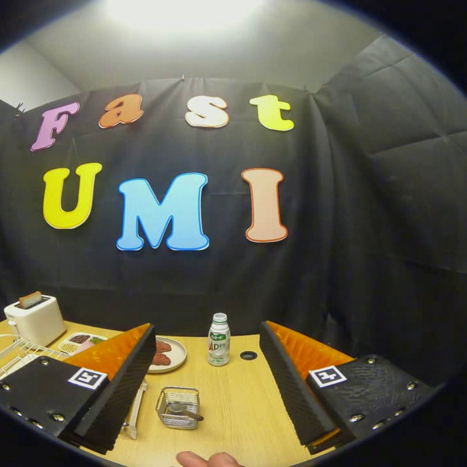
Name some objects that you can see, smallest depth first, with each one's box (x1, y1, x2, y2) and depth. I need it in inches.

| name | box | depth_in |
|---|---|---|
| food tray | [56, 332, 108, 355] | 19.5 |
| white bottle | [208, 313, 230, 366] | 19.7 |
| white plate | [148, 337, 187, 374] | 22.7 |
| colorful letter sign | [43, 163, 102, 229] | 27.0 |
| colorful letter sign | [99, 94, 143, 128] | 27.7 |
| colorful letter sign | [116, 173, 209, 250] | 27.8 |
| colorful letter sign | [241, 168, 287, 243] | 28.2 |
| colorful letter sign | [185, 95, 230, 128] | 28.2 |
| colorful letter sign | [250, 95, 294, 131] | 28.6 |

